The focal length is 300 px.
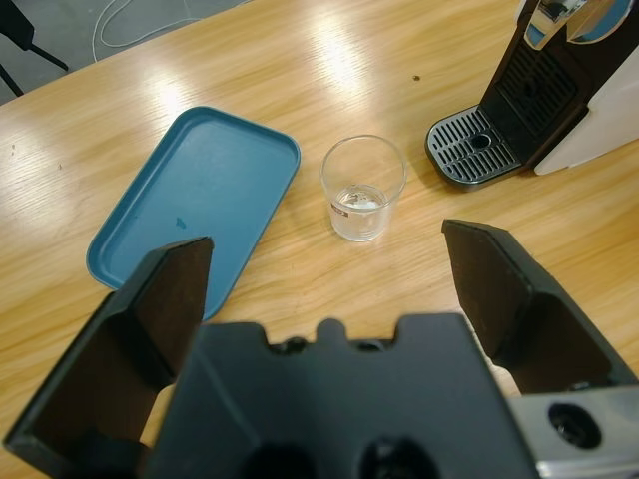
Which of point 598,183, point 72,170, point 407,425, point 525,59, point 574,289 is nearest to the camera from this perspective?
point 407,425

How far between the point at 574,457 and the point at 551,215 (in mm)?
338

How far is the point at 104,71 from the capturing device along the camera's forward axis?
0.414 meters

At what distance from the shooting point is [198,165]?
1.168 feet

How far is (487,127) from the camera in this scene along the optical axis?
31.0 cm

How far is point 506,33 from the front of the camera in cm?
37.9

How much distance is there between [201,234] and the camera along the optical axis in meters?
0.330

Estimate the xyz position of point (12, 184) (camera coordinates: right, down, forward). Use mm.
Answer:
(-408, -97, 372)

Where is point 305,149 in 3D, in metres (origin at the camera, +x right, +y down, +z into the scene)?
(-0.025, -0.131, 0.353)

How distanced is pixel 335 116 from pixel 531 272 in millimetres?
341

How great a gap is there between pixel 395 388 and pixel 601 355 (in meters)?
0.046

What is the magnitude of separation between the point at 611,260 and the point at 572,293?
56 mm

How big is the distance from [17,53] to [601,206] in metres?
2.638

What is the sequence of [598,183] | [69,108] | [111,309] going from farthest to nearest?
[69,108], [598,183], [111,309]

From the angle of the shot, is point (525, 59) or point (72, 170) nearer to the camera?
point (525, 59)

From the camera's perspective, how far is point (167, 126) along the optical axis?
37.8cm

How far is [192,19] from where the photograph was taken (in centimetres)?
149.3

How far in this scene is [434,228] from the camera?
31.3 cm

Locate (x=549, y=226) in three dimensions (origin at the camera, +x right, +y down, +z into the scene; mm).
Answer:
(230, -34, 304)

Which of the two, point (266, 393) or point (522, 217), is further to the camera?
point (522, 217)

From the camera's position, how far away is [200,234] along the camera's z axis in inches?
13.01

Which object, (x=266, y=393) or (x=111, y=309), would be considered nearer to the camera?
(x=266, y=393)

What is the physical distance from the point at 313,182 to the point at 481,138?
0.185 meters
